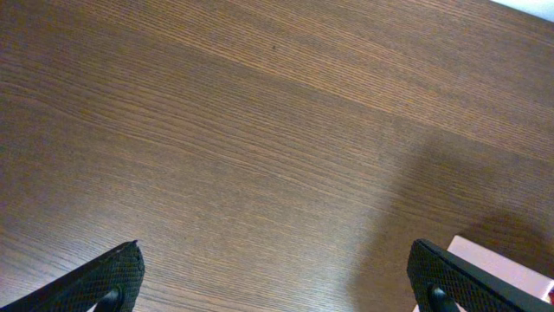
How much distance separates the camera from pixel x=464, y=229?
0.313 m
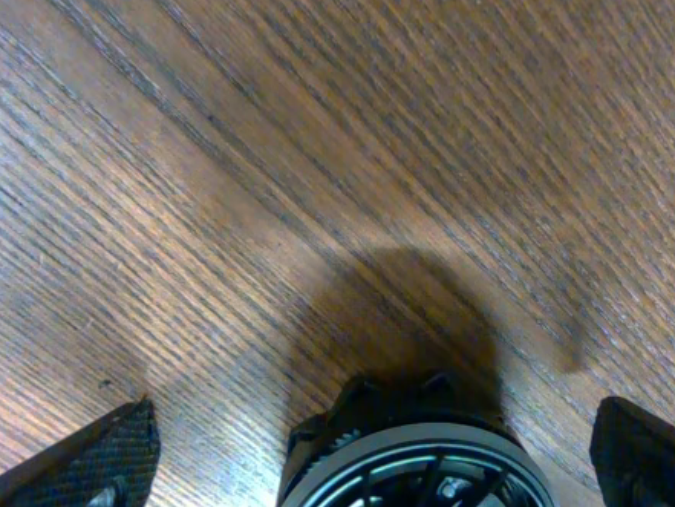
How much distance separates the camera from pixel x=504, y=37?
0.084 m
